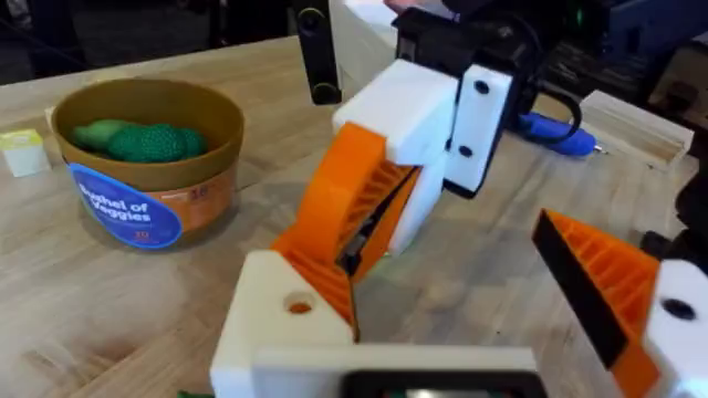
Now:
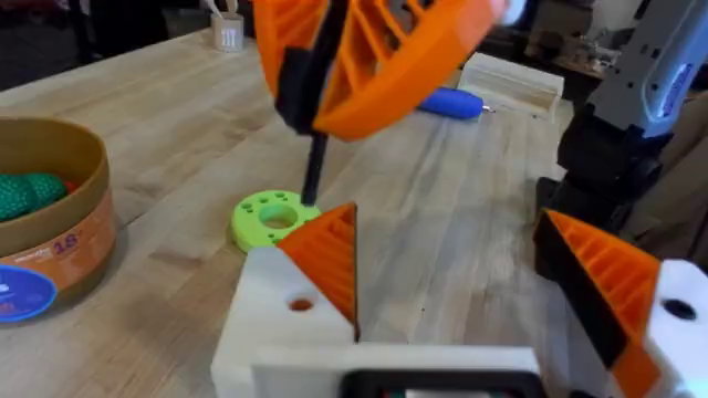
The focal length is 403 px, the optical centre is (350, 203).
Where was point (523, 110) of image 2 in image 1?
[640, 157]
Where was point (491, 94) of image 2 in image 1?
[606, 135]
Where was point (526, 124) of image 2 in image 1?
[639, 172]
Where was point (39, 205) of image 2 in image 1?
[187, 155]
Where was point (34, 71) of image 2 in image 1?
[171, 47]
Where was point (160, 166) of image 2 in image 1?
[275, 145]
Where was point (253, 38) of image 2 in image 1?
hidden
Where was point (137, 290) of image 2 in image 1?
[241, 247]
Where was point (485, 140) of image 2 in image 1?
[590, 181]
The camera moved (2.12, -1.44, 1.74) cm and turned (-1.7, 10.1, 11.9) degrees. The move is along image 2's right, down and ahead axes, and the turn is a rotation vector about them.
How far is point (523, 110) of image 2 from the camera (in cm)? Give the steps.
Same point in image 1: (640, 157)
Lens distortion: small
Corrected for the turn = (640, 157) rotated by (1.7, -10.1, -11.9) degrees = (530, 103)
Disparity in x = 530 − 523 = 7 px, too small to triangulate
Estimated depth ≈ 77.6 cm
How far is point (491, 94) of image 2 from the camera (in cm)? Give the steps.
Same point in image 1: (606, 135)
Lens distortion: small
Corrected for the turn = (606, 135) rotated by (1.7, -10.1, -11.9) degrees = (499, 89)
Disparity in x = 499 − 491 = 8 px, too small to triangulate
Estimated depth ≈ 79.0 cm
